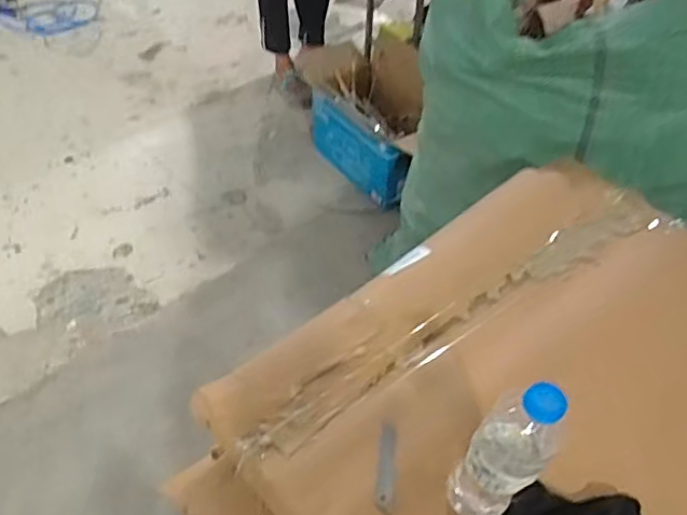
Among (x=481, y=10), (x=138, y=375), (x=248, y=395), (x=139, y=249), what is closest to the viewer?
(x=248, y=395)

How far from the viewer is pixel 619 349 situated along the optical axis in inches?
38.74

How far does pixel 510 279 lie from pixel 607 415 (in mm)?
305

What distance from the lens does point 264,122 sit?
2.547m

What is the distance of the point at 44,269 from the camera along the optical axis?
74.56 inches

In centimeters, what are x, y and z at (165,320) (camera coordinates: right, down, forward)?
(-51.7, 18.3, 180.9)

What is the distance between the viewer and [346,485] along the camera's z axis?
67.5 cm

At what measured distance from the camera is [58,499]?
1.371 meters

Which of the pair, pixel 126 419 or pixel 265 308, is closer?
pixel 126 419

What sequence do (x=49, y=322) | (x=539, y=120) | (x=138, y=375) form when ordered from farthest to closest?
(x=49, y=322) > (x=138, y=375) > (x=539, y=120)

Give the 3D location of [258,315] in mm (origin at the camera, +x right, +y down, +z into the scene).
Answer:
(-247, 167, 1824)

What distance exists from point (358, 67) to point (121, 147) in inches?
36.48

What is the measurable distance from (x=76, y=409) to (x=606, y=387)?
1.215 m

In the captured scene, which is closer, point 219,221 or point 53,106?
point 219,221

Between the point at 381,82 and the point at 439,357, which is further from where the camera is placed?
the point at 381,82

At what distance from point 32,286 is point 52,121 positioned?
88.0cm

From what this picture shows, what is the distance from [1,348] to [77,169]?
802mm

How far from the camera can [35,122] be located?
2413 mm

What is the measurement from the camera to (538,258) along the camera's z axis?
90.0 cm

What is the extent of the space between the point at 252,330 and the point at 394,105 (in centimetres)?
103.7

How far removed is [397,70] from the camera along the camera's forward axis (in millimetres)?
2345

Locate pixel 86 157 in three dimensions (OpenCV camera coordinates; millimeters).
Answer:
(-942, -366, 2293)

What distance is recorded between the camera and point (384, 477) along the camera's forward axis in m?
0.671
